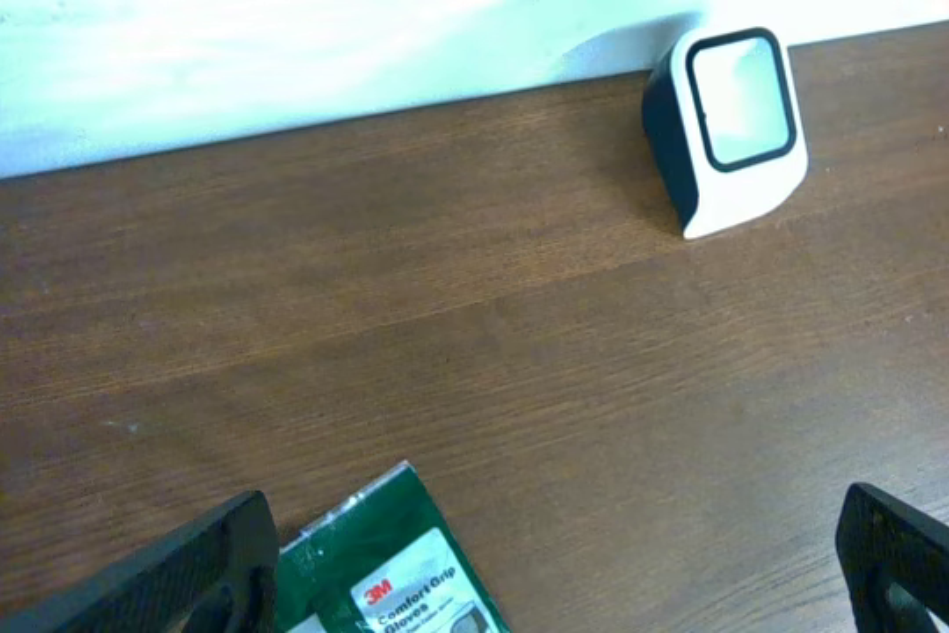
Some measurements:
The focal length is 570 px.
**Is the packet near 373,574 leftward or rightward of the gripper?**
It's left for the packet near 373,574.

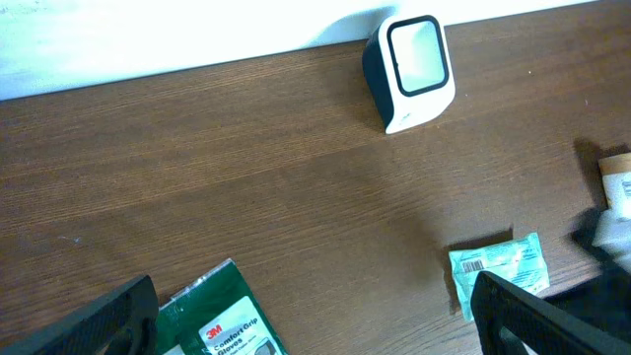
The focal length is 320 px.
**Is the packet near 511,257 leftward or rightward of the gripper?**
It's right for the packet near 511,257.

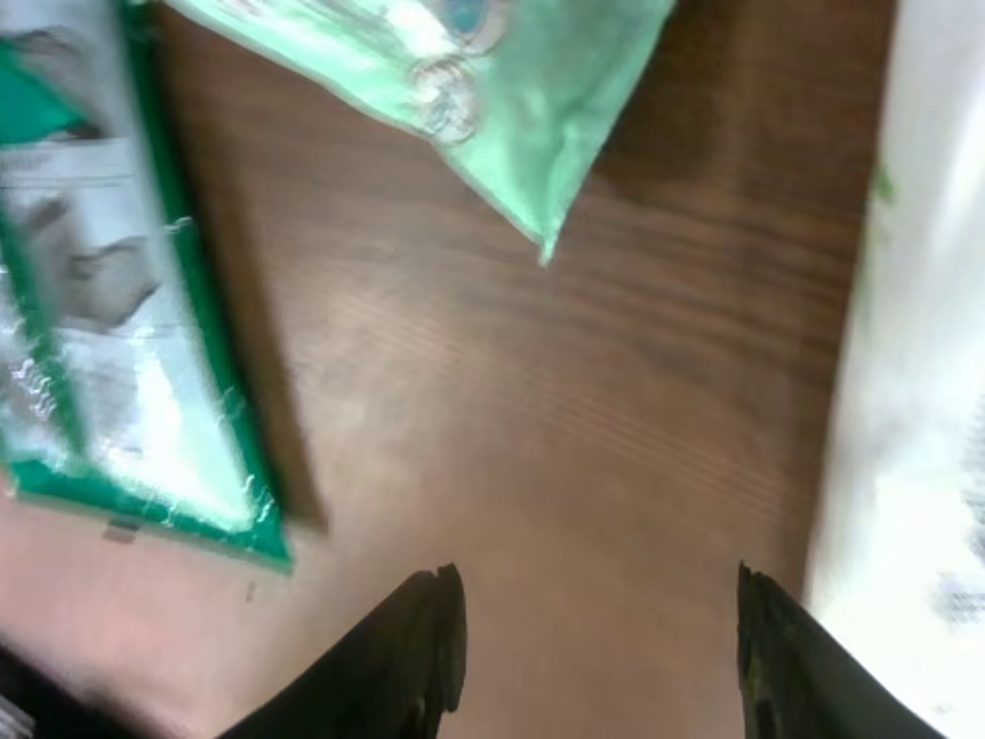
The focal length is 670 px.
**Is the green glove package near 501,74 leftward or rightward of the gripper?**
It's left for the green glove package near 501,74.

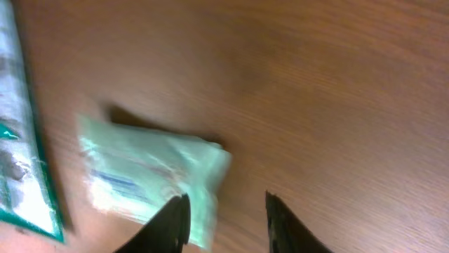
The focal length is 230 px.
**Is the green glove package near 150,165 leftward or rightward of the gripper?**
It's left for the green glove package near 150,165.

